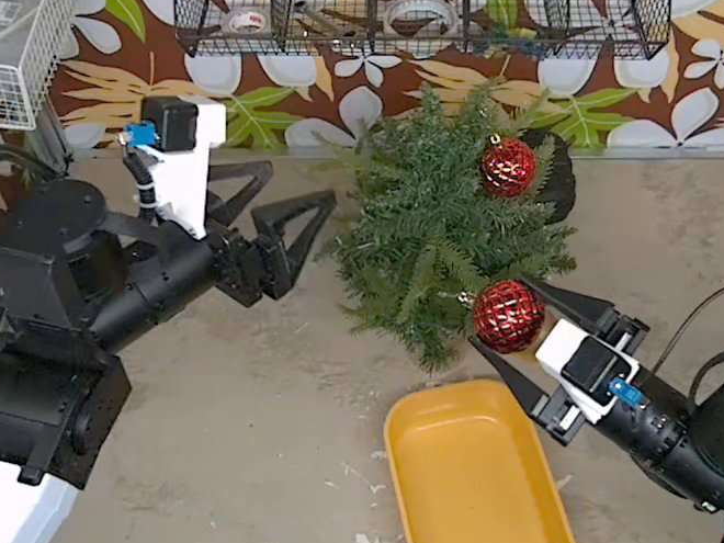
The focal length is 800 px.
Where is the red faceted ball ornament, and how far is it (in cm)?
(508, 168), 72.5 cm
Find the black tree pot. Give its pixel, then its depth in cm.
(561, 174), 113.6 cm
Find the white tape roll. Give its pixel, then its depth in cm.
(414, 12), 100.5 cm
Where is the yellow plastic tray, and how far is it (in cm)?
(455, 453), 91.6 cm
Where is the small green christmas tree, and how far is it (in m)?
(451, 180), 0.752 m
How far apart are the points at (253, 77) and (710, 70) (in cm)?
65.8
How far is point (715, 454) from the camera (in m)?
0.499
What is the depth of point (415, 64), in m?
1.142
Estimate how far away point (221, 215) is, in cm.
56.2
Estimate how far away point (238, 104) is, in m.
1.206
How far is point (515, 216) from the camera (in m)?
0.753
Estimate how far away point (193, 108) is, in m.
0.519
